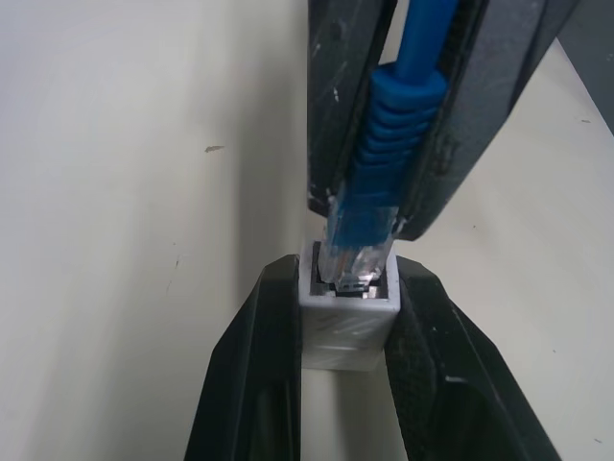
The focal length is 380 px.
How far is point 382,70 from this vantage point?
5.1 cm

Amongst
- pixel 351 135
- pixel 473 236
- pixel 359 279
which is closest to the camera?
pixel 351 135

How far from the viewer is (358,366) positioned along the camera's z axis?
9.4cm

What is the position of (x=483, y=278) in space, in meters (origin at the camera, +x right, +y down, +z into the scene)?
(0.054, 0.014, 0.116)

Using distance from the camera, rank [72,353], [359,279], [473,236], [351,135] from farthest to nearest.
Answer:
[473,236] → [72,353] → [359,279] → [351,135]

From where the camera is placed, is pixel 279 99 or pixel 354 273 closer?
pixel 354 273

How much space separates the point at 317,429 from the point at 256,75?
13.5cm

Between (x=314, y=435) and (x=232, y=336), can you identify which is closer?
(x=232, y=336)

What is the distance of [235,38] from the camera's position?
0.17m

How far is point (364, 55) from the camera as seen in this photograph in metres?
0.05

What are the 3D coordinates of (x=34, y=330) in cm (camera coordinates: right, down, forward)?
(-7.2, 2.6, 9.8)

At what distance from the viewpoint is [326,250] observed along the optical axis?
7.3 centimetres

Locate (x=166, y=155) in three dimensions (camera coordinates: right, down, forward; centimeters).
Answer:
(-4.9, -2.7, 13.3)

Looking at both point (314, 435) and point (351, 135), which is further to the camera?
point (314, 435)

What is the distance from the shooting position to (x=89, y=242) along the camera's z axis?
0.369ft

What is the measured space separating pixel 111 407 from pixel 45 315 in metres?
0.03

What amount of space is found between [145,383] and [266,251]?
1.90 inches

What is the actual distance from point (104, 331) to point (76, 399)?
0.02 metres

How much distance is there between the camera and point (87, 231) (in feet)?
0.38

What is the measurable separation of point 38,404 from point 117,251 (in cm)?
4.3

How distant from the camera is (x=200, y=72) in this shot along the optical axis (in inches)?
6.17

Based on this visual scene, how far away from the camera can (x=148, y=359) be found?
9.7 centimetres
